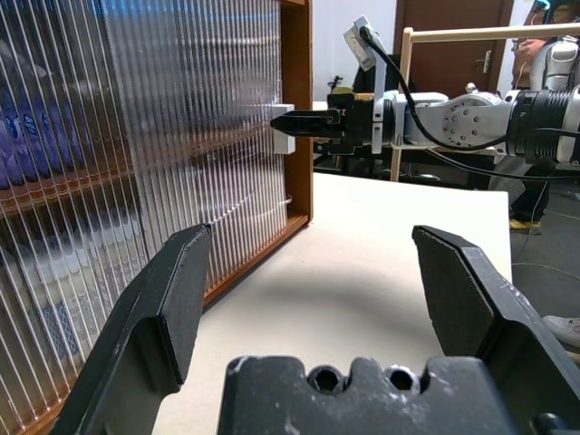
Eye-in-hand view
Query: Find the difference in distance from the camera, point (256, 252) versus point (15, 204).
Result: By about 0.230m.
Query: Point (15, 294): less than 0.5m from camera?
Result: Yes
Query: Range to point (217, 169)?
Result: The depth is 0.355m.
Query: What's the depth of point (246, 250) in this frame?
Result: The camera is 0.421m from point (246, 250).
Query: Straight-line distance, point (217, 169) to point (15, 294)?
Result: Just about 0.194m.
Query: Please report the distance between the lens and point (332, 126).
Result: I'd say 0.392m.
